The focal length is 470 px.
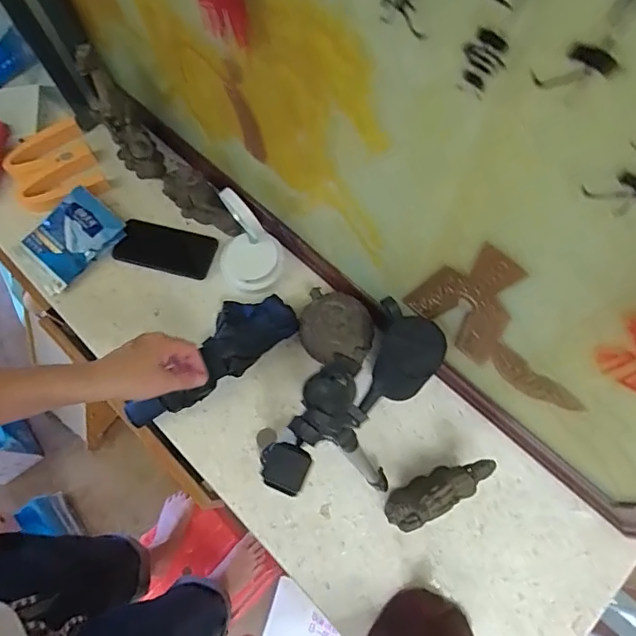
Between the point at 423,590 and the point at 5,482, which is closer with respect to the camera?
the point at 423,590

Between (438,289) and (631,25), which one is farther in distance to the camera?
(438,289)

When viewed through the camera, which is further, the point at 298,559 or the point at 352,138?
the point at 298,559

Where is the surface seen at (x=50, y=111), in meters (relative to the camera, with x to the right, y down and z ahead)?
(-0.489, -0.378, 0.861)

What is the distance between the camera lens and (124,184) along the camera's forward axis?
2.710 ft

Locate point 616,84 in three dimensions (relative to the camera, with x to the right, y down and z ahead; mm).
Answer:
(144, -113, 227)

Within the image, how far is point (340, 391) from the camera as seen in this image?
0.336 metres

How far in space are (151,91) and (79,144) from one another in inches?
7.35

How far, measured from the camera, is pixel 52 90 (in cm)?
83.9

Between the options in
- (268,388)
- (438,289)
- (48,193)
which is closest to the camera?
(438,289)

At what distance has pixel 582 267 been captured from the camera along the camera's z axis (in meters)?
0.327

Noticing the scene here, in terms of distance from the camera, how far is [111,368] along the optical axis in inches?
18.21

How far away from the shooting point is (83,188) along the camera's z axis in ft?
2.565

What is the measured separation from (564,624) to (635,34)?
645mm

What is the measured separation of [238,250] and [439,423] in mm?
398

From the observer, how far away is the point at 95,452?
5.319ft

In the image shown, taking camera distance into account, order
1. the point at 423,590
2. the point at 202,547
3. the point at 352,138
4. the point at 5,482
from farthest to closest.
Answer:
the point at 5,482 → the point at 202,547 → the point at 423,590 → the point at 352,138

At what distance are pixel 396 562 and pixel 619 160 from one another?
1.751 feet

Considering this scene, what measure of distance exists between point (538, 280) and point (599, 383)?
13.0 centimetres

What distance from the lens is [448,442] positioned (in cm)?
65.4

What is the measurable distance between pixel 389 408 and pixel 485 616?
0.947ft

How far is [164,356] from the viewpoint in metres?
0.494

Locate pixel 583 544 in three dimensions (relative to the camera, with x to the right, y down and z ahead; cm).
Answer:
(33.9, 29.0, 60.3)
